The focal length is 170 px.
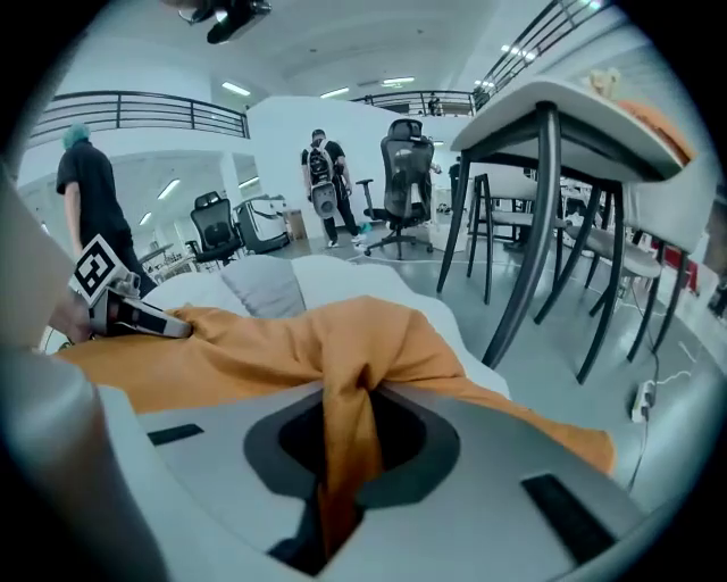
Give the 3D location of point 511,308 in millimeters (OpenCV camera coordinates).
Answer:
(317, 31, 289)

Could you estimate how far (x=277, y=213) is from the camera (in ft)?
10.68

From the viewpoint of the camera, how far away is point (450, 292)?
0.94 m

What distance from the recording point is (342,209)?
7.223 feet

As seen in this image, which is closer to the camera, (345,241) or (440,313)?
(440,313)

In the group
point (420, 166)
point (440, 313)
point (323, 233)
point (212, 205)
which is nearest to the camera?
point (440, 313)

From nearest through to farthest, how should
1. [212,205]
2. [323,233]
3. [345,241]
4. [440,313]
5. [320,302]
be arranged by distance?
1. [440,313]
2. [320,302]
3. [212,205]
4. [345,241]
5. [323,233]

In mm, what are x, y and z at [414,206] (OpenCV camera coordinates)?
(452, -730, 1304)

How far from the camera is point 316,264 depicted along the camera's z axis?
24.29 inches

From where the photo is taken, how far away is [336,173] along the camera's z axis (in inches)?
75.80

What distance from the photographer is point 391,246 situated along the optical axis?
1932 millimetres

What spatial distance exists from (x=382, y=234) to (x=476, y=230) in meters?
1.92

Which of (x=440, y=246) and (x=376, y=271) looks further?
(x=440, y=246)

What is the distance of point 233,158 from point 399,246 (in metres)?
4.57

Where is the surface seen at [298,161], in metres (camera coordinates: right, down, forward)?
(-1.339, -2.878, 3.087)

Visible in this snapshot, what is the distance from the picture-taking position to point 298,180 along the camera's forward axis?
329.3 cm

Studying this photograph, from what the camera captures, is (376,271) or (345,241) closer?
(376,271)

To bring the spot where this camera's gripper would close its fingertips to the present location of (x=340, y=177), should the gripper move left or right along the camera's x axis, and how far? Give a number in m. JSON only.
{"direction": "left", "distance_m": 0.245}

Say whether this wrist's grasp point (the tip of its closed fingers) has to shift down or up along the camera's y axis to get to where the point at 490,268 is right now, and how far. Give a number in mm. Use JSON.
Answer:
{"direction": "up", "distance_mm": 177}

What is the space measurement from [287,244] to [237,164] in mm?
3041

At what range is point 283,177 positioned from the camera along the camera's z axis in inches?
130.44

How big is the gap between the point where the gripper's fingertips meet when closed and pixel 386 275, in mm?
487

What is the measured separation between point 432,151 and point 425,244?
842 mm

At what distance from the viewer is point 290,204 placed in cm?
359.8

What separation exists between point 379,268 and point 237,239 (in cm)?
193.6

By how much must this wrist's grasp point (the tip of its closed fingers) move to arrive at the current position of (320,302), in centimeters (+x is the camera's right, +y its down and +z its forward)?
(-12.0, -2.3, 44.7)

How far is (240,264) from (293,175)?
3.89 m
